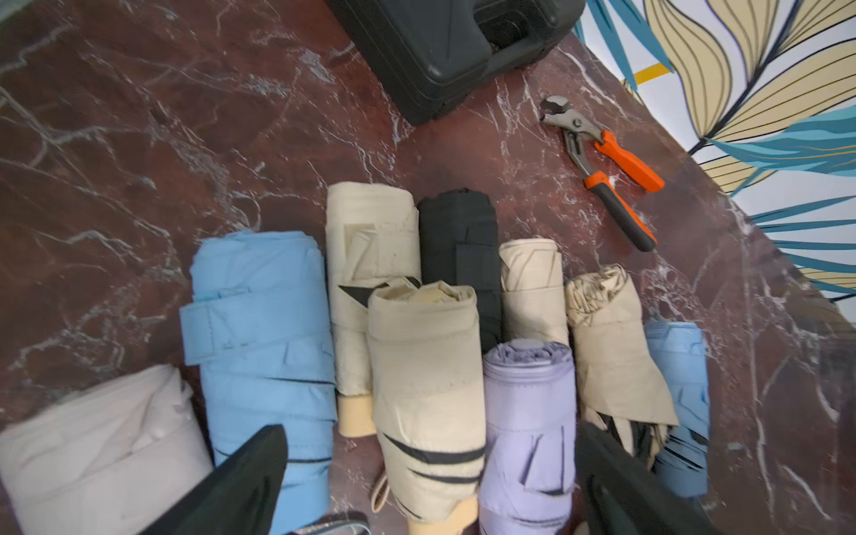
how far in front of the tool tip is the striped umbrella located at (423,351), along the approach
The striped umbrella located at (423,351): 2.2 inches.

